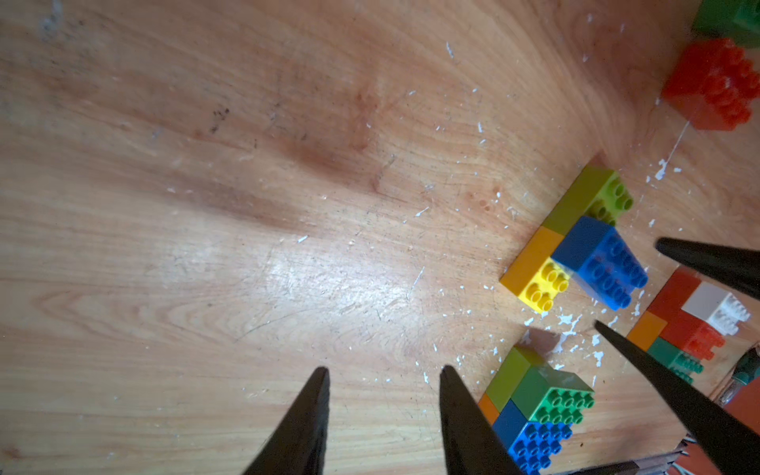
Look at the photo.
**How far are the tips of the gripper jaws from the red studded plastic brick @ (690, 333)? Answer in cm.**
32.8cm

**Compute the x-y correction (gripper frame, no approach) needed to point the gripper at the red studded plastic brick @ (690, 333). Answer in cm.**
28.7cm right; 10.6cm down

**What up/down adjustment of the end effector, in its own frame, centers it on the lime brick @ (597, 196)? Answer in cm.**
3.0cm up

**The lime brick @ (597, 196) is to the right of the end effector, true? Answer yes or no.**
yes

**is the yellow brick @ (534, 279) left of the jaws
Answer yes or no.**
no

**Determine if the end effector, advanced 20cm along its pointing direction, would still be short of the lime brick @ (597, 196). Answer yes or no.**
no

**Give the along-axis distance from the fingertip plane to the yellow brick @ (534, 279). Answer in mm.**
81mm

